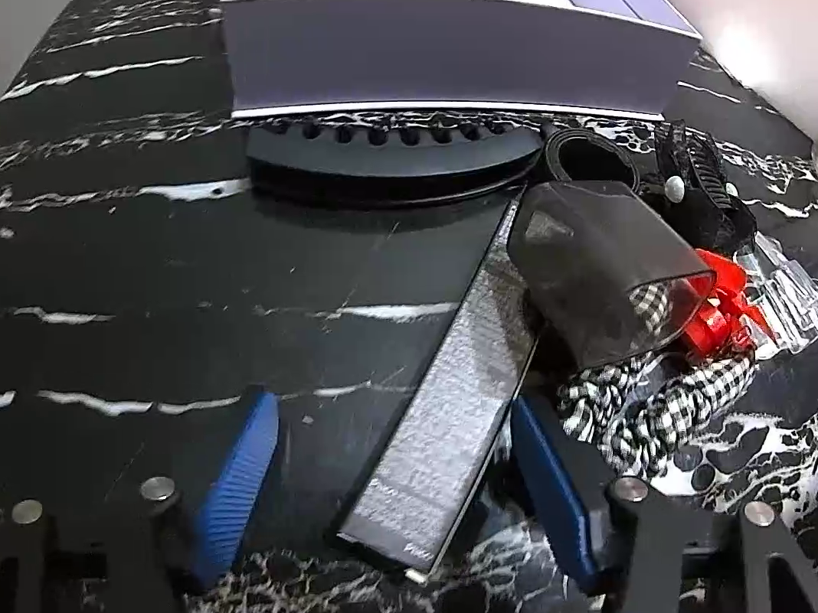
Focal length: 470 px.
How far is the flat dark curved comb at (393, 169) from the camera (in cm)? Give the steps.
True span: about 2.9 cm
Opposite edges: (393, 206), (395, 128)
Apparent span = sqrt((395 - 393)^2 + (206 - 128)^2) = 78 px
Distance = focal length * true span / apparent span = 470 * 2.9 / 78 = 17.5 cm
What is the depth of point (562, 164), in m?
0.17
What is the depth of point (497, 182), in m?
0.17
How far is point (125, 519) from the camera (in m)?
0.06
